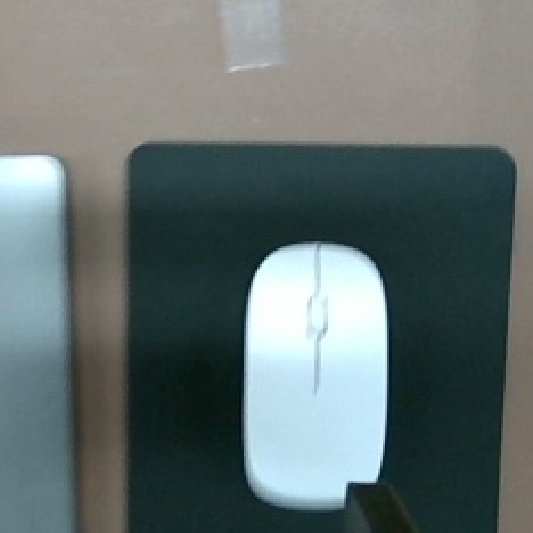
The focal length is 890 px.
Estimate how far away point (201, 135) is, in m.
0.379
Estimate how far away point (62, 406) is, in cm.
38.6
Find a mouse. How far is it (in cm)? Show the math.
Position in the image: (313, 408)
Edge pixels: (316, 242), (316, 509)
Apparent span = 509 − 242 = 267 px
Physical span ≈ 11.8 cm
Distance from the camera = focal length × physical span ÷ apparent span = 890 × 11.8 ÷ 267 = 39.3 cm
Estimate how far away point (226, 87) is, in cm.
37.5
